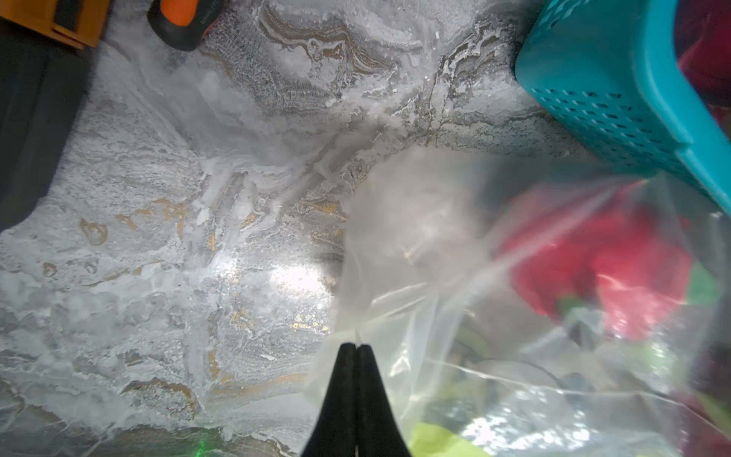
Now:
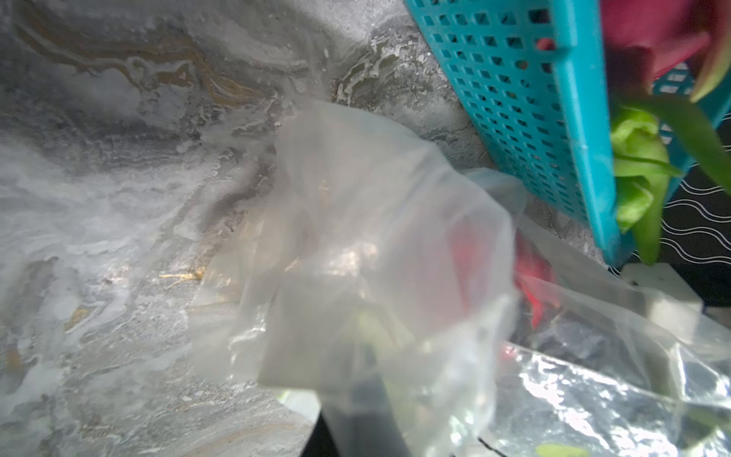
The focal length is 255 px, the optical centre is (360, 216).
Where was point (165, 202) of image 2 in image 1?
[312, 143]
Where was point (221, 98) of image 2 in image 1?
[359, 68]
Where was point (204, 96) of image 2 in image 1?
[348, 66]
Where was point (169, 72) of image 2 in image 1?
[330, 49]
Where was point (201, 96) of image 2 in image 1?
[346, 66]
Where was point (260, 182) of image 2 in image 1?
[376, 137]
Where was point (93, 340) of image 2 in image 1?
[253, 242]
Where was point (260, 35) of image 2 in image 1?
[391, 23]
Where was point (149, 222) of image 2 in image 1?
[301, 157]
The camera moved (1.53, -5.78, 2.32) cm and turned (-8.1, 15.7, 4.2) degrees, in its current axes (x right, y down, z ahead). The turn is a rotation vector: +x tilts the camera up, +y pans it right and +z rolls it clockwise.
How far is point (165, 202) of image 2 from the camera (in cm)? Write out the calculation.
Same point in image 1: (312, 143)
Lens distortion: small
Without the rotation = (312, 143) rotated by (8.1, -15.7, -4.2) degrees = (221, 99)
Shift in y = 99 - 202 = -103 px
Pixels from centre = 99 - 216 = -117 px
Depth = (focal length * move down - pixels from centre * move ahead) / shift = (255 * (-5.78) - (-117) * 2.32) / (-103) = (-1473.9 - (-271.44)) / (-103) = -1202.46 / (-103) = 11.7 cm
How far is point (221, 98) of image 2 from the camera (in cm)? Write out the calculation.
Same point in image 1: (359, 68)
Lens distortion: small, but non-square pixels can throw off triangulation
Depth by eye: about 12.2 cm
